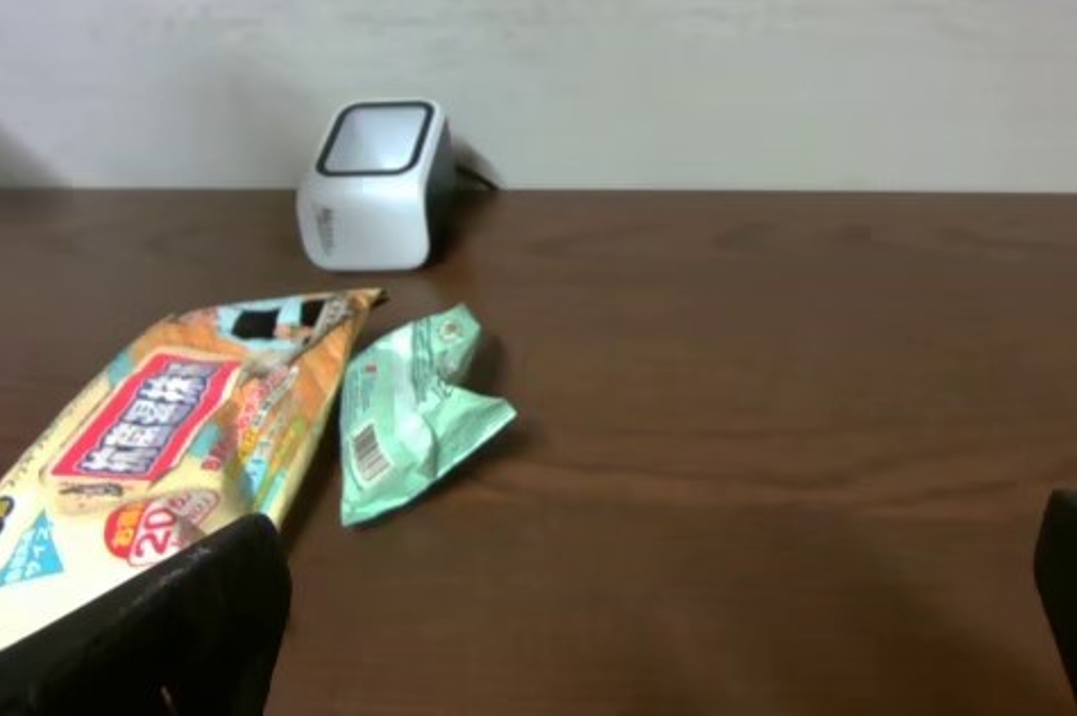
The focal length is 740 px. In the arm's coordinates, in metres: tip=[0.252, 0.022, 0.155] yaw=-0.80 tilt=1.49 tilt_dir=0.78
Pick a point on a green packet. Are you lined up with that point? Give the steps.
Green packet: pixel (418, 422)
Where the gripper would land if lowered vertically: below the picture
Gap right in the picture ≈ -0.103 m
Gap up in the picture ≈ 0.181 m
Picture right, in the arm's axes = (cos(yaw), sin(yaw)) = (cos(-0.80), sin(-0.80)) = (0.697, -0.717)
Picture up, in the arm's axes = (-sin(yaw), cos(yaw)) = (0.717, 0.697)
Move = gap right × picture right + gap up × picture up = -0.103 × (0.697, -0.717) + 0.181 × (0.717, 0.697) = (0.058, 0.200) m
Target = tip + move = (0.252, 0.022) + (0.058, 0.200) = (0.310, 0.222) m
Distance to move = √(0.058² + 0.200²) = 0.208 m
Lined up (within 0.02 m)? 0.208 ≥ 0.02, so no
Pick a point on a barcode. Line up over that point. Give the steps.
Barcode: pixel (368, 456)
Where the gripper would land if lowered vertically: below the picture
Gap right in the picture ≈ -0.124 m
Gap up in the picture ≈ 0.172 m
Picture right, in the arm's axes = (cos(yaw), sin(yaw)) = (cos(-0.80), sin(-0.80)) = (0.697, -0.717)
Picture up, in the arm's axes = (-sin(yaw), cos(yaw)) = (0.717, 0.697)
Move = gap right × picture right + gap up × picture up = -0.124 × (0.697, -0.717) + 0.172 × (0.717, 0.697) = (0.037, 0.209) m
Target = tip + move = (0.252, 0.022) + (0.037, 0.209) = (0.289, 0.231) m
Distance to move = √(0.037² + 0.209²) = 0.212 m
Lined up before the move (within 0.02 m)? 0.212 ≥ 0.02, so no
